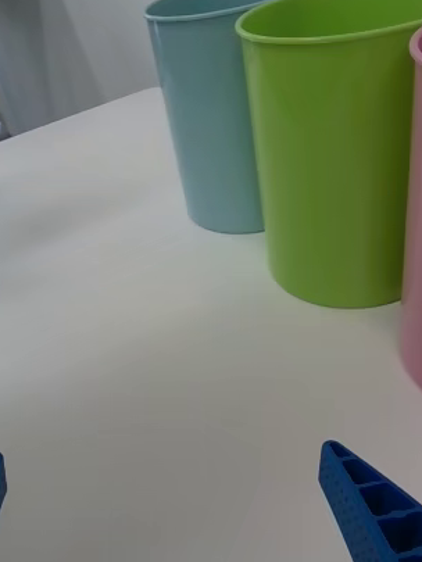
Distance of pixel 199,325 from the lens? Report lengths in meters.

Roughly 0.48 m

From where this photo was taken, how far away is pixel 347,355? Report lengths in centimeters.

Roughly 43 cm

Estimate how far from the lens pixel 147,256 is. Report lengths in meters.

Roughly 0.59 m

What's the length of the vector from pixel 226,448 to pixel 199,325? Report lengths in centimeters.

Roughly 13 cm

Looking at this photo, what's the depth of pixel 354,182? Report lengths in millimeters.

Roughly 399 mm

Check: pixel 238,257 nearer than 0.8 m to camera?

Yes

